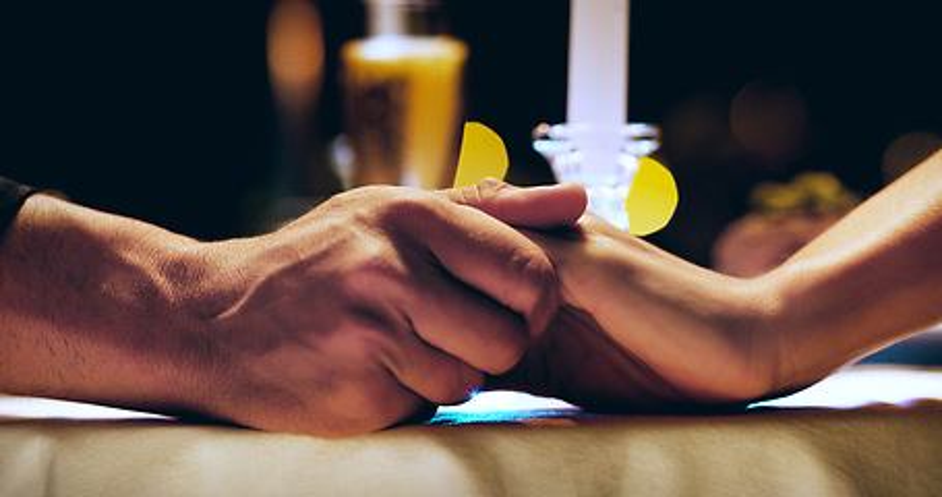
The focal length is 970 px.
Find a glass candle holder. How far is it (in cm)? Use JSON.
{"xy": [599, 160], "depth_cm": 53.7}
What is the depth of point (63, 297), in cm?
34.5
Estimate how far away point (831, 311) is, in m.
0.365
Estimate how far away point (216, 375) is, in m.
0.336
